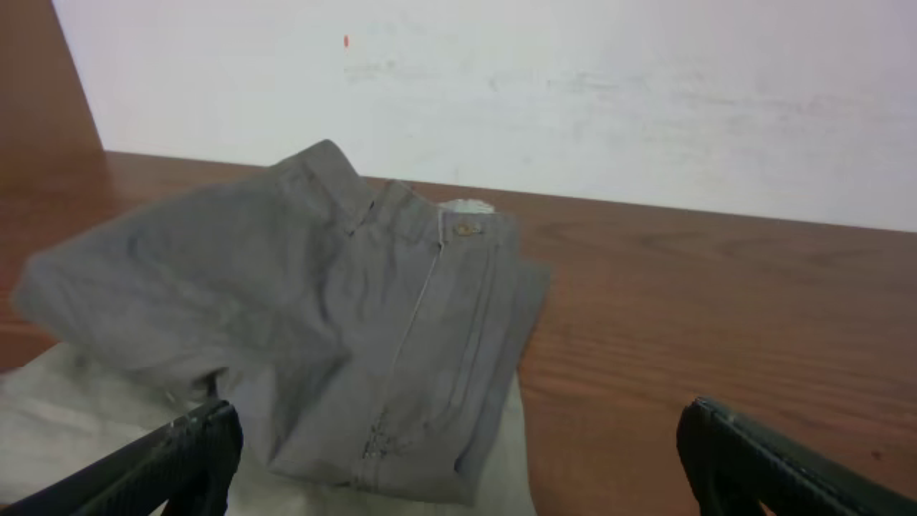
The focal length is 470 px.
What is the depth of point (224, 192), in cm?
34.3
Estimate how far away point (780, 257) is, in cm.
52.3
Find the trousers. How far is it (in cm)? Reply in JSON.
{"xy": [294, 293], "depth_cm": 31.6}
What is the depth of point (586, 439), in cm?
29.7
